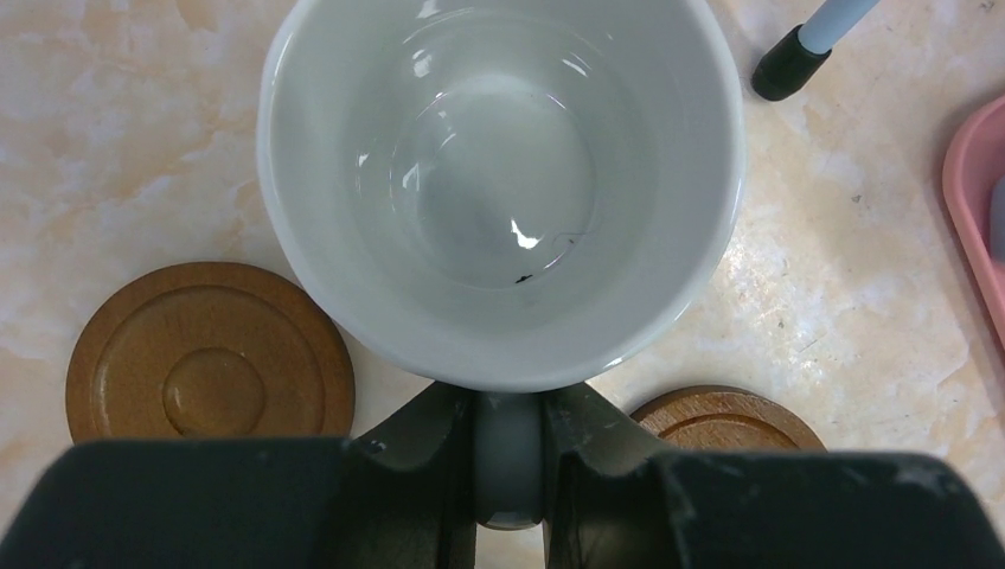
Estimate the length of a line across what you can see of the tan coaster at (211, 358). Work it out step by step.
True size ≈ 10.3 cm
Edges: (73, 353), (343, 346)
Size in pixels = √((343 − 73)² + (353 − 346)²) = 270 px
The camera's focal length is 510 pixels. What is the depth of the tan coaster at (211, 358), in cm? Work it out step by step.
Depth = focal length × true size / size in pixels = 510 × 10.3 / 270 = 19.5 cm
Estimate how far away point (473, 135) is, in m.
0.14
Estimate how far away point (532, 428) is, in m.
0.11
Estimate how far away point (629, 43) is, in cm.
10.6
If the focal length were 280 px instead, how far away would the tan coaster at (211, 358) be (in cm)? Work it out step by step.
Depth = focal length × true size / size in pixels = 280 × 10.3 / 270 = 10.7 cm
